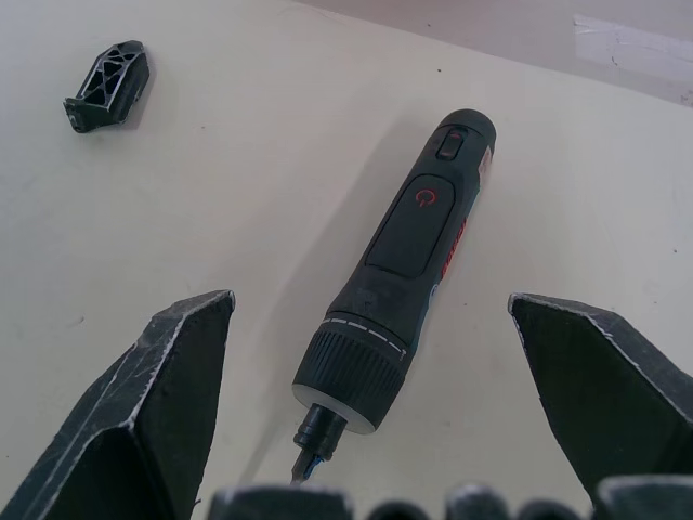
Does the black electric screwdriver stretch wider than 2in?
No.
Distance of the black electric screwdriver from the lens?
5.7in.
